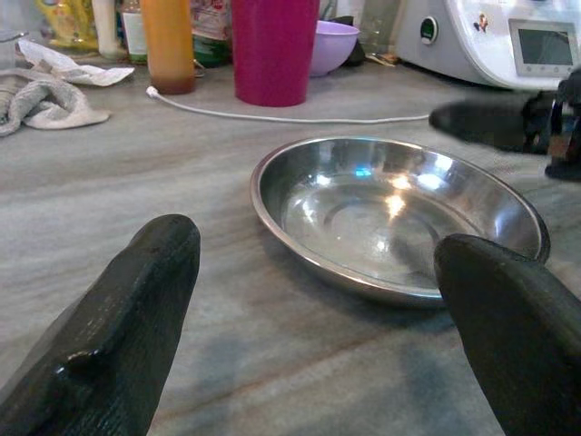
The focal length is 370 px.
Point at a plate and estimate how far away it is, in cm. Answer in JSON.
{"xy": [390, 213], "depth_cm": 22.7}
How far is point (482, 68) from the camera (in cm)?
49.3
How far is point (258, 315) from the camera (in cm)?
15.5
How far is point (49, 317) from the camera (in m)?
0.15
